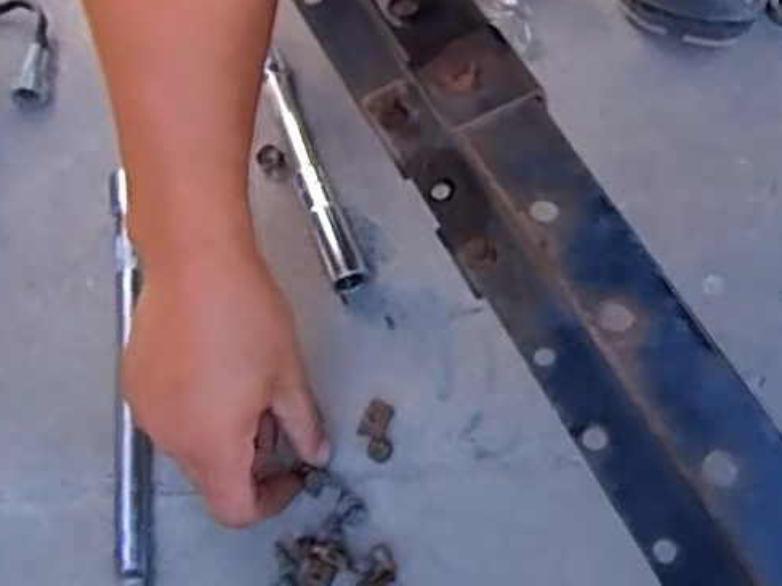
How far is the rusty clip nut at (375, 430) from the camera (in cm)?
47.2
